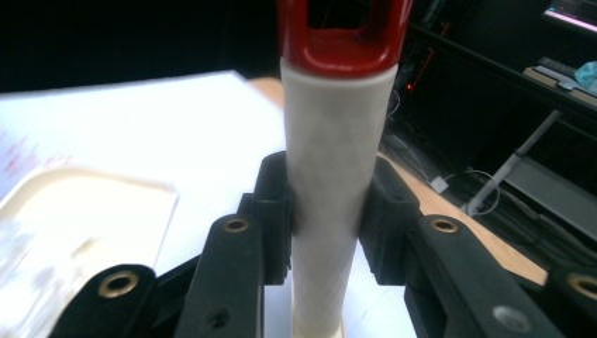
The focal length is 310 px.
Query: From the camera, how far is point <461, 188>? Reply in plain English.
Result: Looks like 157.0 cm.
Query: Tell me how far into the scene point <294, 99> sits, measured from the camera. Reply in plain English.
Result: 7.0 cm or so.
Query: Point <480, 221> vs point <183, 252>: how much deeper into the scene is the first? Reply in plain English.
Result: That's about 124.3 cm.
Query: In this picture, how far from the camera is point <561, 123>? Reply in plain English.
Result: Looks like 119.4 cm.
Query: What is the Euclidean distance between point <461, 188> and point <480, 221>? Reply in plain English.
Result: Estimated: 18.9 cm.
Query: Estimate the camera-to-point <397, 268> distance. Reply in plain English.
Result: 8.2 cm from the camera.
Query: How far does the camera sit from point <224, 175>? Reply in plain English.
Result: That's 31.9 cm.
